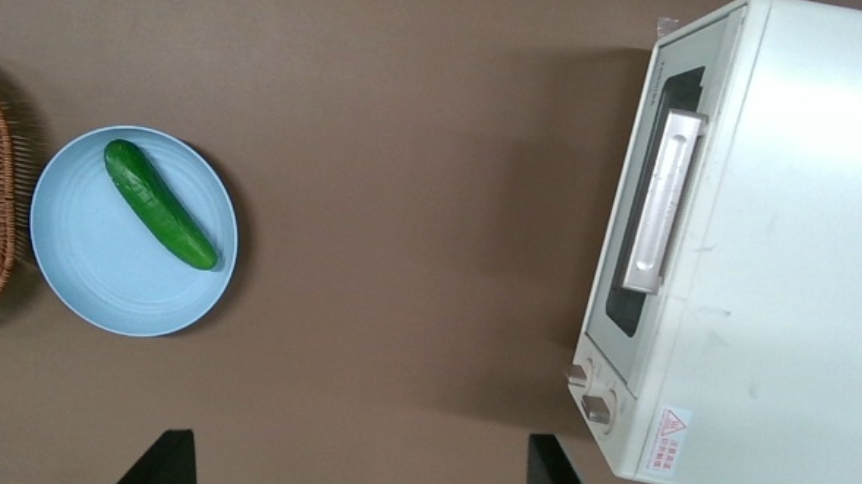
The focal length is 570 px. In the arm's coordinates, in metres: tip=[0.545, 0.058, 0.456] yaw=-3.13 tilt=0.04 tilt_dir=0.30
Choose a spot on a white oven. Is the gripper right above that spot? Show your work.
White oven: pixel (767, 255)
Spot straight below the gripper: (418, 230)
Offset right in the picture ≈ 0.248 m
Offset up in the picture ≈ 0.006 m (measured parallel to the ground, though from here the point appears below the landing spot)
Picture right, in the arm's axes = (cos(yaw), sin(yaw)) = (cos(-3.13), sin(-3.13)) = (-1.000, -0.012)
Picture up, in the arm's axes = (-sin(yaw), cos(yaw)) = (0.012, -1.000)
Move = offset right × picture right + offset up × picture up = 0.248 × (-1.000, -0.012) + 0.006 × (0.012, -1.000) = (-0.248, -0.009) m
Target = tip + move = (0.545, 0.058) + (-0.248, -0.009) = (0.297, 0.049) m
Length of the move = √((-0.248)² + (-0.009)²) = 0.248 m
Lined up (within 0.02 m)? 0.248 ≥ 0.02, so no
